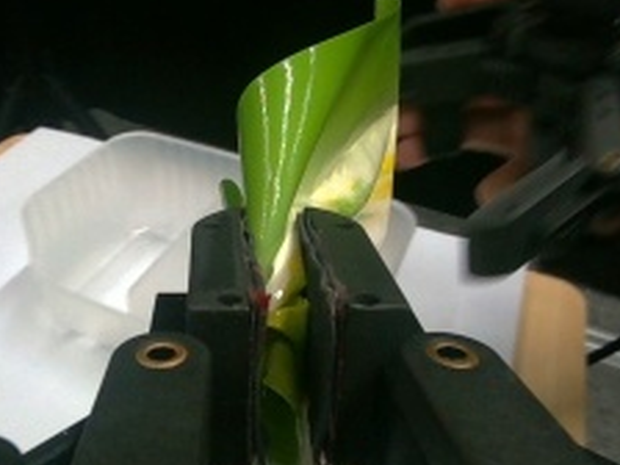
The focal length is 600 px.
The z-distance from the camera to point 1,114 is 151.5 cm.
The distance between the lens and point 200,84 is 130.0 cm.
Of the two, point 172,70 and point 9,330, the farther is point 172,70.
The real-world distance between point 375,164 and point 9,330 is approximately 36.8 cm.
Of point 375,164 and point 549,211, the camera is closer to point 375,164.
